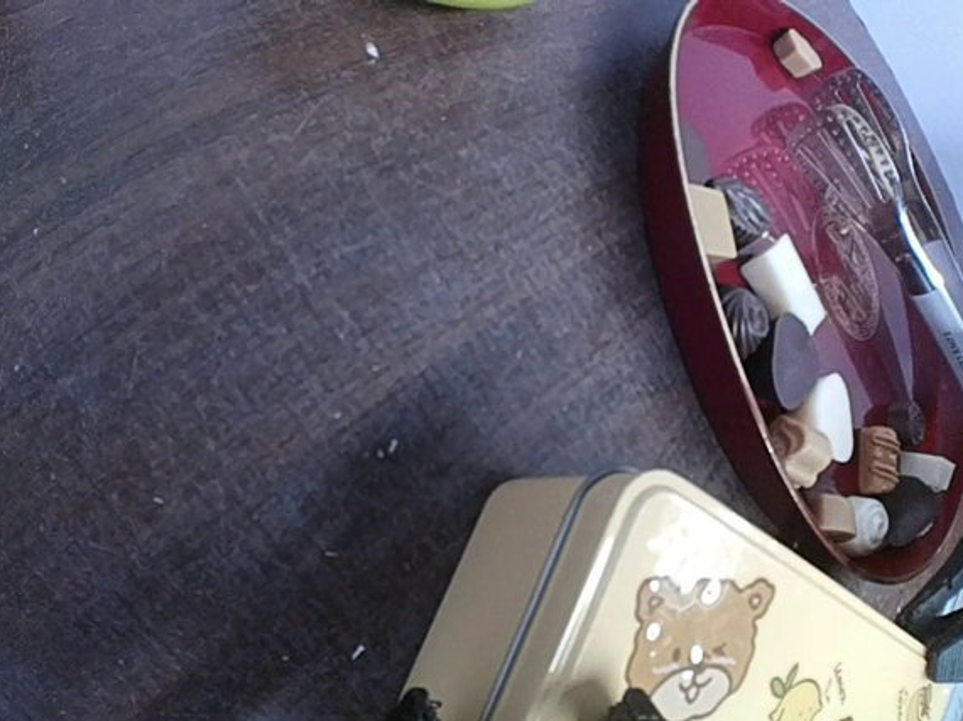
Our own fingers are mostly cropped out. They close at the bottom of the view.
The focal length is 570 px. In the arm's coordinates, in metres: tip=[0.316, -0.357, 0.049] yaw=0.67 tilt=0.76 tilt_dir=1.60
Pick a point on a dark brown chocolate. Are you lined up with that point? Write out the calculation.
Dark brown chocolate: at (911, 505)
Where the gripper would land if it went straight down: (524, 717)
Gap right in the image ≈ 0.224 m
Gap up in the image ≈ 0.035 m
Image right, in the arm's axes = (cos(yaw), sin(yaw)) = (cos(0.67), sin(0.67)) = (0.784, 0.621)
Image up, in the arm's axes = (-sin(yaw), cos(yaw)) = (-0.621, 0.784)
Move = gap right × image right + gap up × image up = 0.224 × (0.784, 0.621) + 0.035 × (-0.621, 0.784) = (0.154, 0.167) m
Goal = tip + move = (0.316, -0.357) + (0.154, 0.167) = (0.470, -0.190) m
Length of the move = √(0.154² + 0.167²) = 0.227 m
Lined up (within 0.02 m)? 0.227 ≥ 0.02, so no
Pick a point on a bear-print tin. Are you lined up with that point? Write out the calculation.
Bear-print tin: at (602, 586)
Where the gripper would land if it went straight down: (524, 717)
Gap right in the image ≈ 0.008 m
Gap up in the image ≈ 0.025 m
Image right, in the arm's axes = (cos(yaw), sin(yaw)) = (cos(0.67), sin(0.67)) = (0.784, 0.621)
Image up, in the arm's axes = (-sin(yaw), cos(yaw)) = (-0.621, 0.784)
Move = gap right × image right + gap up × image up = 0.008 × (0.784, 0.621) + 0.025 × (-0.621, 0.784) = (-0.009, 0.025) m
Goal = tip + move = (0.316, -0.357) + (-0.009, 0.025) = (0.307, -0.332) m
Length of the move = √((-0.009)² + 0.025²) = 0.027 m
Lined up (within 0.02 m)? 0.027 ≥ 0.02, so no
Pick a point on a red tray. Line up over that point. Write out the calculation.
Red tray: at (723, 102)
Where the gripper would land if it went straight down: (524, 717)
Gap right in the image ≈ 0.120 m
Gap up in the image ≈ 0.211 m
Image right, in the arm's axes = (cos(yaw), sin(yaw)) = (cos(0.67), sin(0.67)) = (0.784, 0.621)
Image up, in the arm's axes = (-sin(yaw), cos(yaw)) = (-0.621, 0.784)
Move = gap right × image right + gap up × image up = 0.120 × (0.784, 0.621) + 0.211 × (-0.621, 0.784) = (-0.037, 0.240) m
Goal = tip + move = (0.316, -0.357) + (-0.037, 0.240) = (0.279, -0.117) m
Length of the move = √((-0.037)² + 0.240²) = 0.243 m
Lined up to begin with (within 0.02 m)? 0.243 ≥ 0.02, so no
